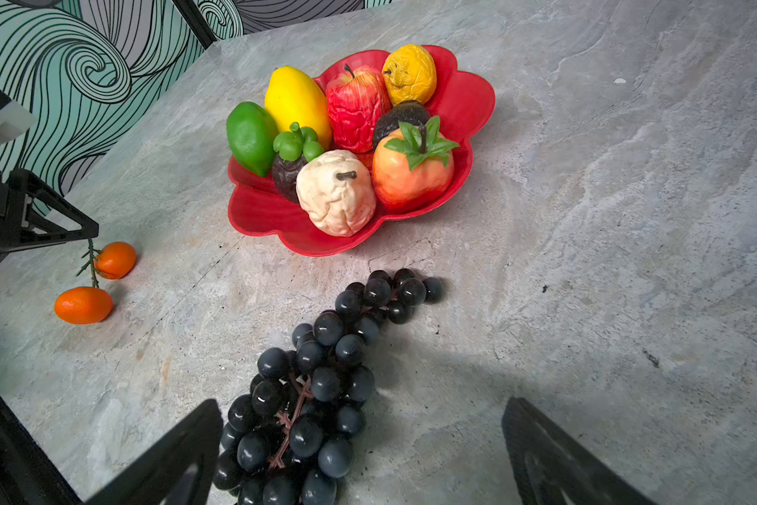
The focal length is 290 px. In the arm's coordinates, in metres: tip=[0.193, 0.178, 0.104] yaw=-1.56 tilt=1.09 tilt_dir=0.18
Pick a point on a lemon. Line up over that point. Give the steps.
Lemon: at (410, 78)
Spot straight below the gripper: (408, 434)
Offset right in the image: about 0.037 m
Offset up in the image: about 0.260 m
Image right, in the arm's axes = (cos(yaw), sin(yaw)) = (cos(-1.56), sin(-1.56)) = (0.011, -1.000)
Image up, in the arm's axes = (-sin(yaw), cos(yaw)) = (1.000, 0.011)
Move = offset right * image right + offset up * image up = 0.037 * (0.011, -1.000) + 0.260 * (1.000, 0.011) = (0.260, -0.034) m
Target = tip + move = (0.193, 0.178) + (0.260, -0.034) = (0.453, 0.144) m
Length of the move = sqrt(0.260^2 + (-0.034)^2) = 0.262 m
Already lined up (within 0.02 m)? 0.262 >= 0.02, so no
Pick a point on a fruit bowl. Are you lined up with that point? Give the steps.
Fruit bowl: at (261, 213)
Spot straight below the gripper: (408, 434)
Offset right in the image: about -0.119 m
Offset up in the image: about 0.170 m
Image right, in the arm's axes = (cos(yaw), sin(yaw)) = (cos(-1.56), sin(-1.56)) = (0.011, -1.000)
Image up, in the arm's axes = (-sin(yaw), cos(yaw)) = (1.000, 0.011)
Move = offset right * image right + offset up * image up = -0.119 * (0.011, -1.000) + 0.170 * (1.000, 0.011) = (0.169, 0.121) m
Target = tip + move = (0.193, 0.178) + (0.169, 0.121) = (0.362, 0.299) m
Length of the move = sqrt(0.169^2 + 0.121^2) = 0.208 m
Lined up (within 0.02 m)? 0.208 >= 0.02, so no
